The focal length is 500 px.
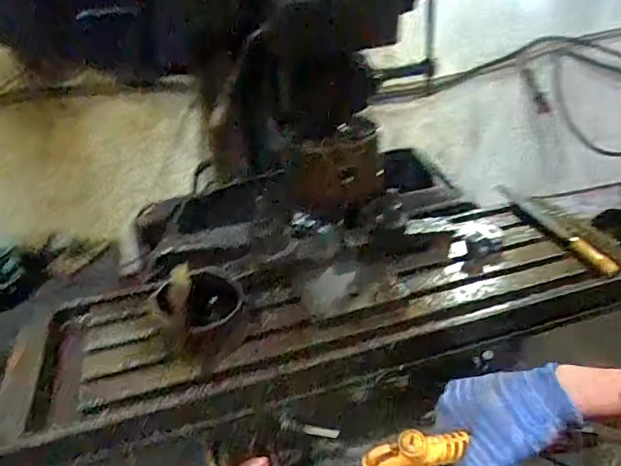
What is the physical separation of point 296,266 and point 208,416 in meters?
0.21

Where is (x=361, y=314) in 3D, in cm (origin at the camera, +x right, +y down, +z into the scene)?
(6.3, 10.2, 61.3)

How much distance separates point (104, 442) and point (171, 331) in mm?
137

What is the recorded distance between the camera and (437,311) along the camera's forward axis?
24.42 inches

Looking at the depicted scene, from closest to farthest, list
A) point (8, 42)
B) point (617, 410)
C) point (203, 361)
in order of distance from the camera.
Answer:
point (617, 410) → point (203, 361) → point (8, 42)

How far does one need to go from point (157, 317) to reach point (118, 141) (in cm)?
123.5

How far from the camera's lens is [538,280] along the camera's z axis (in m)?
0.65

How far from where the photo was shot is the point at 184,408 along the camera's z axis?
0.55 metres

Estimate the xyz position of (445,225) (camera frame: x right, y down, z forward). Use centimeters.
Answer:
(20.1, -1.2, 73.7)

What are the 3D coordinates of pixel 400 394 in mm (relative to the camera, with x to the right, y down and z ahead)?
(113, 202, 615)

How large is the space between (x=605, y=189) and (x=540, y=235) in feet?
6.35

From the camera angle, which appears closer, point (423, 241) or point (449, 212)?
point (423, 241)

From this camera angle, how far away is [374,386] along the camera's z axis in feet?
1.97

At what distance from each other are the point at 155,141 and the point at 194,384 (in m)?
1.29

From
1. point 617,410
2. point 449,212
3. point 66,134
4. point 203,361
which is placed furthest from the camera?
point 66,134

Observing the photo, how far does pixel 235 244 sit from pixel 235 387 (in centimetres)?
28.0

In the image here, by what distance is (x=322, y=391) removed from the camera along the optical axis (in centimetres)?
58.4

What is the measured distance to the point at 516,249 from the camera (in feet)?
2.37

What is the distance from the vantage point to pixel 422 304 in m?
0.63

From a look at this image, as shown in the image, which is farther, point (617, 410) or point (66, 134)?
point (66, 134)

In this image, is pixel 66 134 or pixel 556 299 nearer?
pixel 556 299

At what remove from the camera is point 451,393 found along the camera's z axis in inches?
15.09

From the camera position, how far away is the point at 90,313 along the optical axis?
653 mm
